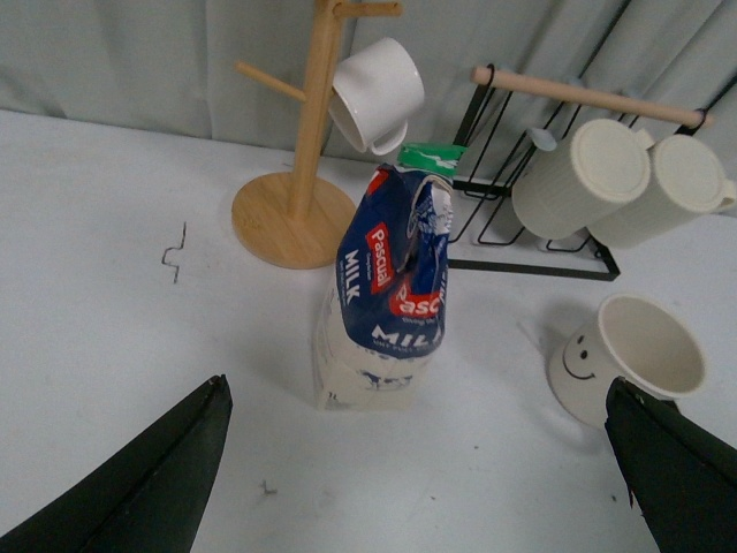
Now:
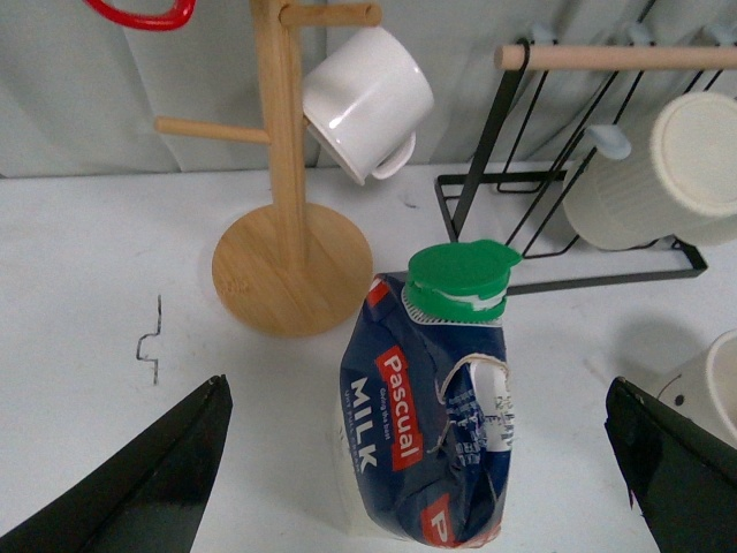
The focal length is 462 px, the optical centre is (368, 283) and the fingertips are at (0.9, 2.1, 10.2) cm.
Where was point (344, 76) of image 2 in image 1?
[366, 65]
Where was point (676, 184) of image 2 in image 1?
[586, 176]
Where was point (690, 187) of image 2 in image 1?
[596, 179]
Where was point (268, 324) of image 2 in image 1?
[273, 252]
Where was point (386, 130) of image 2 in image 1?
[388, 110]
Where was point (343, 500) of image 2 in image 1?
[321, 371]
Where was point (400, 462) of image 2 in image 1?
[376, 289]
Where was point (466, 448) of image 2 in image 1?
[425, 227]
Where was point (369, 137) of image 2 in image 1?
[376, 113]
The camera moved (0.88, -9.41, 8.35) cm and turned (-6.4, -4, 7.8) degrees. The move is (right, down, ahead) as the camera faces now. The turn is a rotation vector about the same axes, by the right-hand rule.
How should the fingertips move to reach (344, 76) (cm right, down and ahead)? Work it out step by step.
Same point in image 1: (366, 65)
Lens distortion: small
Without the rotation = (366, 65) rotated by (6.4, 4, -7.8) degrees = (364, -1)
Disparity in y = -1 − 76 = -77 px
Pixels from centre = -1 − 283 = -284 px
Depth = (focal length × move down − pixels from centre × move ahead) / disparity = (462 × (-9.41) − (-284) × 8.35) / (-77) = (-4347.42 − (-2371.4)) / (-77) = -1976.02 / (-77) = 25.7 cm
Right of the camera = (x − centre x) × depth / focal length = (344 − 368) × 25.7 / 462 = -1.3 cm
Down from the camera = (y − centre y) × depth / focal length = (76 − 283) × 25.7 / 462 = -11.5 cm
From the fingertips = (right, down, depth) − fingertips = (-1.3, -11.5, 25.7) − (0.9, 2.1, 10.2) = (-2.2, -13.6, 15.5) cm
Between the fingers? no
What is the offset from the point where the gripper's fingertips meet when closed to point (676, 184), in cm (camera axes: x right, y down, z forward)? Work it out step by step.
Same point in image 1: (586, 176)
Lens distortion: small
Without the rotation = (586, 176) rotated by (6.4, 4, -7.8) degrees = (614, 81)
Disparity in y = 81 − 184 = -103 px
Pixels from centre = 81 − 283 = -202 px
Depth = (focal length × move down − pixels from centre × move ahead) / disparity = (462 × (-9.41) − (-202) × 8.35) / (-103) = (-4347.42 − (-1686.7)) / (-103) = -2660.72 / (-103) = 25.8 cm
Right of the camera ≈ 17.4 cm
Down from the camera ≈ -5.6 cm
From the fingertips = (right, down, depth) − fingertips = (17.4, -5.6, 25.8) − (0.9, 2.1, 10.2) = (16.5, -7.7, 15.6) cm
Between the fingers? no
